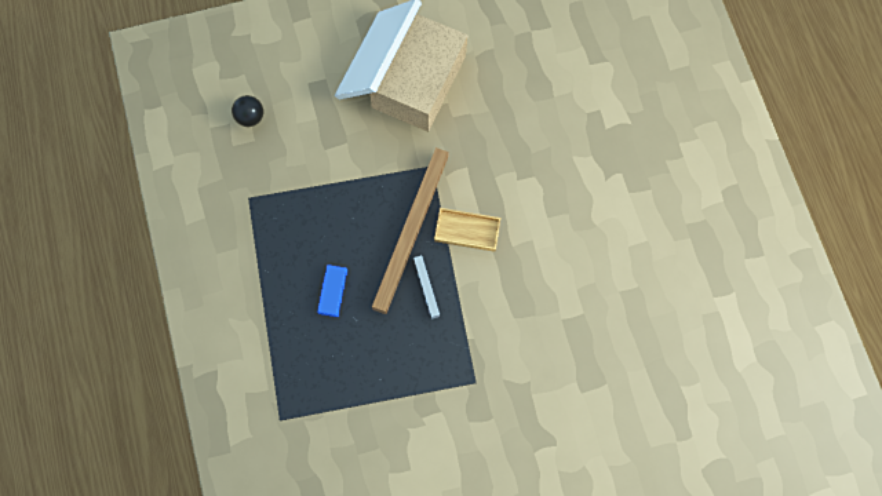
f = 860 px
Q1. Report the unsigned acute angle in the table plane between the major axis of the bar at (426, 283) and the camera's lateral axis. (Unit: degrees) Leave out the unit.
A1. 73

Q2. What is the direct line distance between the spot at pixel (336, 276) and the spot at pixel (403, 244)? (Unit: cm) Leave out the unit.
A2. 9.5

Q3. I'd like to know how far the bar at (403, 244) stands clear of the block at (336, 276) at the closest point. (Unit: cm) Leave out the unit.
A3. 4.3

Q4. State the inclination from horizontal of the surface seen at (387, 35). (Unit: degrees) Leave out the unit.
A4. 52

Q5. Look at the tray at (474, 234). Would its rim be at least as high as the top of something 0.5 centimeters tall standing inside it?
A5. yes

